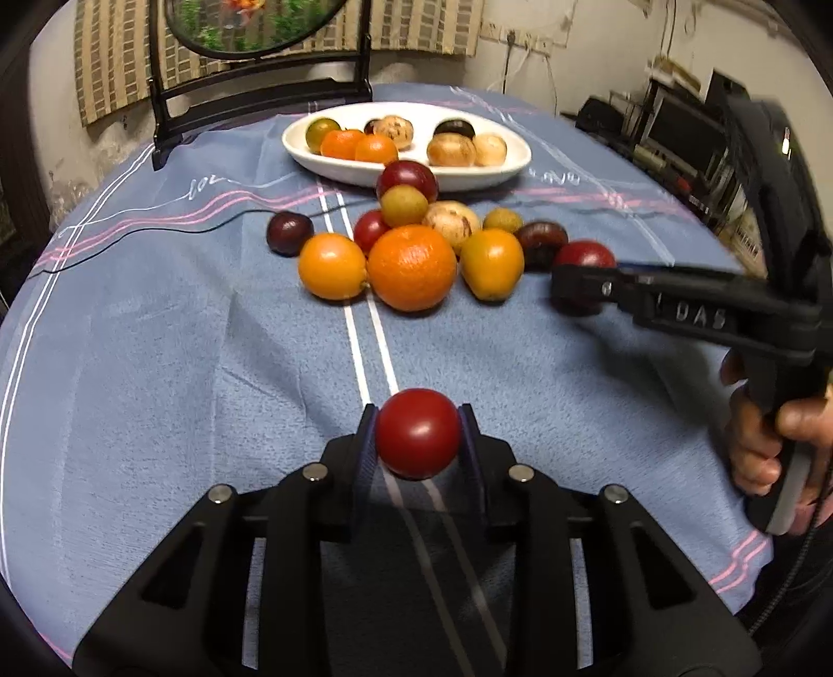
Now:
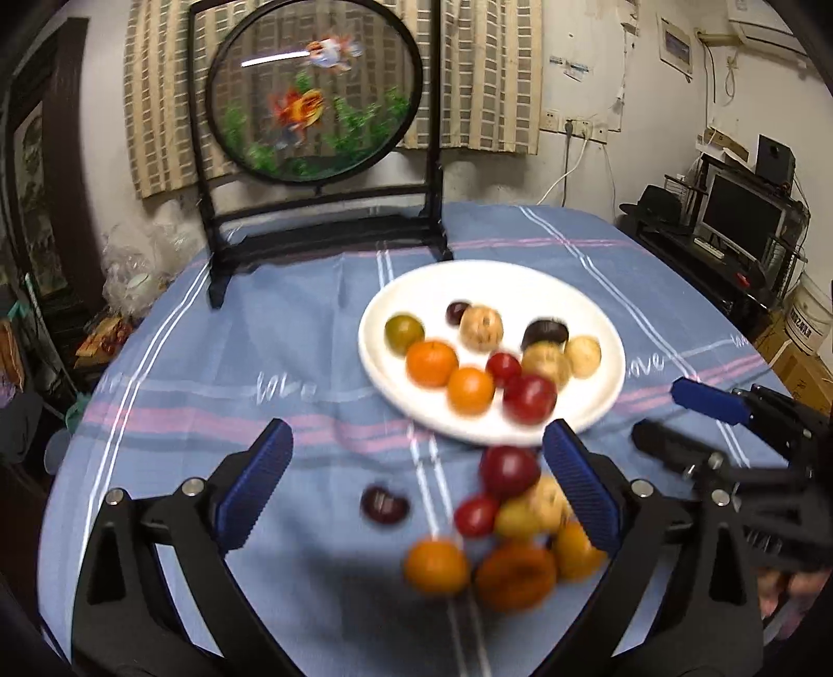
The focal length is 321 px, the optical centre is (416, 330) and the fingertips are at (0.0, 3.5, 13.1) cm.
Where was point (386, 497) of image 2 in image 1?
[290, 216]
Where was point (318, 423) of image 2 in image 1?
[238, 194]
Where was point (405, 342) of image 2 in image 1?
[322, 134]
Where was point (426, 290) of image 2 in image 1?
[347, 116]
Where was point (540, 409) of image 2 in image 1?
[440, 160]
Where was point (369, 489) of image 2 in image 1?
[276, 216]
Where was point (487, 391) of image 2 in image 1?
[391, 150]
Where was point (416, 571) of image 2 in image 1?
[309, 262]
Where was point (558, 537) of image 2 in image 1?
[463, 248]
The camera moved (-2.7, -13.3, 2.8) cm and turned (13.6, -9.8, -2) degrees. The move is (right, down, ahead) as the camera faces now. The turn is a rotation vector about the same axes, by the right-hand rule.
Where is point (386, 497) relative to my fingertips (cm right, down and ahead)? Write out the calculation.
In image 1: (290, 216)
Lens distortion: too large to triangulate
Estimated depth: about 18.0 cm
Right of the camera: about -1.9 cm
Down from the camera: about 10.5 cm
Offset = (right, down, depth) - fingertips = (-1.9, 10.5, 18.0) - (0.0, 3.5, 13.1) = (-1.9, 7.0, 4.9) cm
Is that point where the fingertips would close? no
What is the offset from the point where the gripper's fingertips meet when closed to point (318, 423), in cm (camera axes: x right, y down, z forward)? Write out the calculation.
In image 1: (238, 194)
Lens distortion: too large to triangulate
Estimated depth: about 23.6 cm
Right of the camera: about -7.7 cm
Down from the camera: about 7.3 cm
Offset = (right, down, depth) - fingertips = (-7.7, 7.3, 23.6) - (0.0, 3.5, 13.1) = (-7.7, 3.8, 10.5) cm
Is that point where the fingertips would close? no
